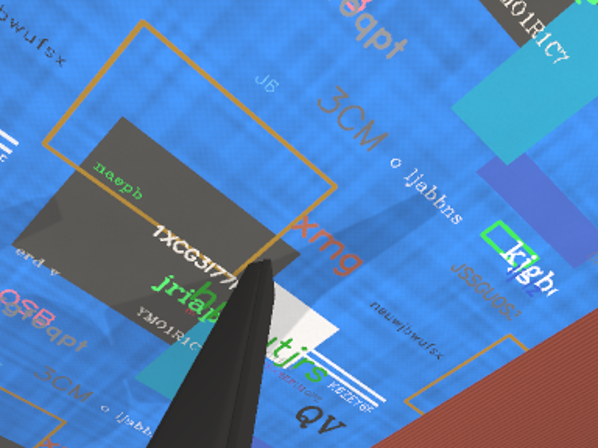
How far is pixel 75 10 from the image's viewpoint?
0.165 meters

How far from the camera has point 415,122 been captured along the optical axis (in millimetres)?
173

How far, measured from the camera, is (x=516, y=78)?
16.3cm

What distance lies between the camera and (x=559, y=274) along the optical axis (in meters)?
0.199

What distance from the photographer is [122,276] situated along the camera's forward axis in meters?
0.214

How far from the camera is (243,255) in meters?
0.205

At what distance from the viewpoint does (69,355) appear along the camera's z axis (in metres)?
0.238

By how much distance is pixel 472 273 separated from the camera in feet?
0.660
